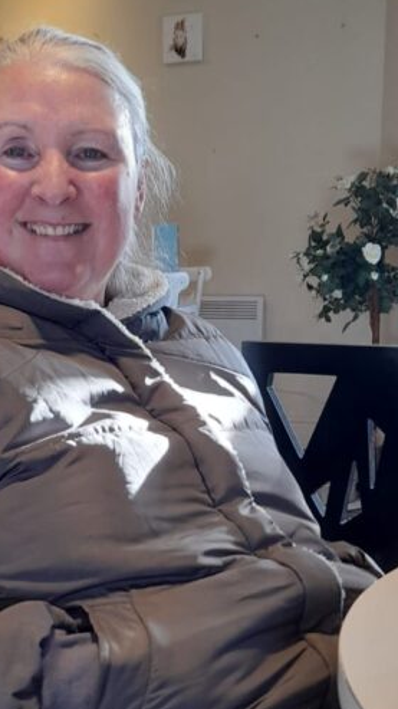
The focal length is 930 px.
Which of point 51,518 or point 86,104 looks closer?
point 51,518

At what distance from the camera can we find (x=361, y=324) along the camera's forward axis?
175 inches

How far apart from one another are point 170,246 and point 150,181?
9.32 ft

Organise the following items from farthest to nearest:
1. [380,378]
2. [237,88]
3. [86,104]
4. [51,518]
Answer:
[237,88]
[380,378]
[86,104]
[51,518]

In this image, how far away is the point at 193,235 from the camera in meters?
4.67

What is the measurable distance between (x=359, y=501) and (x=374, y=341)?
2393mm

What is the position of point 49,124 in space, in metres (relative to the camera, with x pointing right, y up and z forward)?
(-0.19, 0.28, 1.20)

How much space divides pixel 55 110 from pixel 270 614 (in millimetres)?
686

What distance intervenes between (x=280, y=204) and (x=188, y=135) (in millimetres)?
573

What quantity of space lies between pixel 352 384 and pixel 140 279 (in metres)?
0.41

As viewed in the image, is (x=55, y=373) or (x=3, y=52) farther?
(x=3, y=52)

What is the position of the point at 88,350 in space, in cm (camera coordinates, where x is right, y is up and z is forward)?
(-13, 0, 111)

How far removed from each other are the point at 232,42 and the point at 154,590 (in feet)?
13.1

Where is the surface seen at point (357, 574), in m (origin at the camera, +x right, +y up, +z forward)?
(0.19, -0.26, 1.11)

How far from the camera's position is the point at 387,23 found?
14.0 feet

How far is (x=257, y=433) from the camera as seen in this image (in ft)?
4.10

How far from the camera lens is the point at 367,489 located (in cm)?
153

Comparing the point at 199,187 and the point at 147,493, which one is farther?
the point at 199,187

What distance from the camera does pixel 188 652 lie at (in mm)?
802

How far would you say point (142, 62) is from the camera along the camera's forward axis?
4.68m

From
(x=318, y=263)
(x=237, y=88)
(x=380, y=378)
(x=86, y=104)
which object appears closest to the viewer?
(x=86, y=104)

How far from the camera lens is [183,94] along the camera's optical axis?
15.2ft

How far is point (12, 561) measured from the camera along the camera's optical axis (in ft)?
2.89
